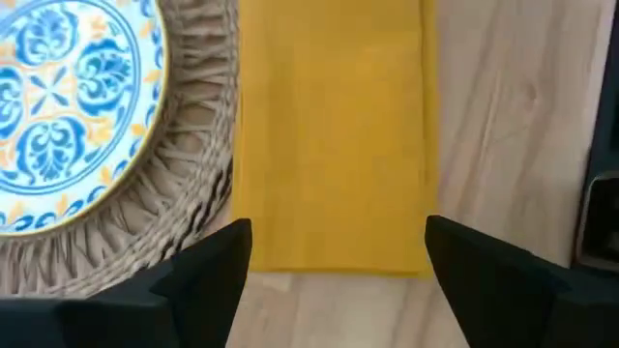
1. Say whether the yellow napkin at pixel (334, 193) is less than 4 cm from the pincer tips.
no
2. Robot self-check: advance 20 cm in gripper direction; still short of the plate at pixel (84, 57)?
no
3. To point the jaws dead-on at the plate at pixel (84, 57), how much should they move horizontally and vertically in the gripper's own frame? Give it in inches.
6.9 to the left, 2.4 up
